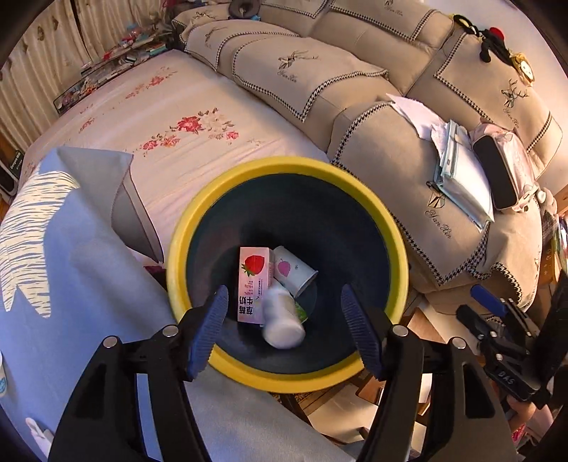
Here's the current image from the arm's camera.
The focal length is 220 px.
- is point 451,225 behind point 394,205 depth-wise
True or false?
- False
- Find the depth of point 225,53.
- ~0.854 m
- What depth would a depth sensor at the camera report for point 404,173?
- ~0.561 m
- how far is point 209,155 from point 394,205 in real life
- ~0.705 m
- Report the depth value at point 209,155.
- ~0.798 m
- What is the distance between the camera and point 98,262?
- ~0.127 m
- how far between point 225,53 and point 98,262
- ~1.248 m
